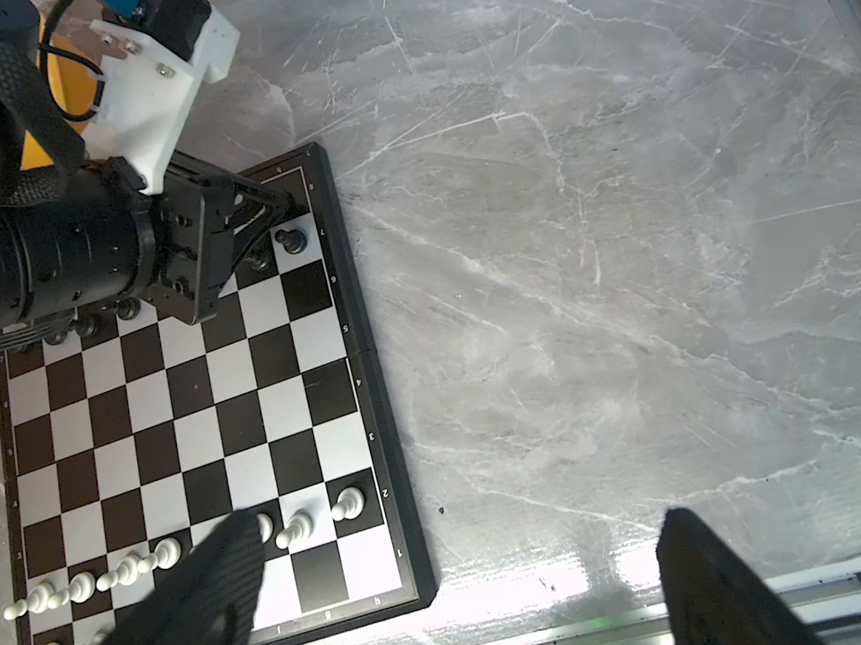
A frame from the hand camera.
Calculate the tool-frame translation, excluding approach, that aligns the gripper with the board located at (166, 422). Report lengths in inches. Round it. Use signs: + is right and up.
[-8, -6]
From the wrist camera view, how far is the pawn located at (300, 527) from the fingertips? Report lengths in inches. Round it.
10
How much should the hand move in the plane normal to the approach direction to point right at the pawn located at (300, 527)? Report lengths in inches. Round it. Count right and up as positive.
[-4, -7]
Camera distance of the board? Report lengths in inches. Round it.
13
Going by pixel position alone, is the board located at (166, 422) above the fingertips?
yes
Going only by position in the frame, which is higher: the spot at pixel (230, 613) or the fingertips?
the fingertips
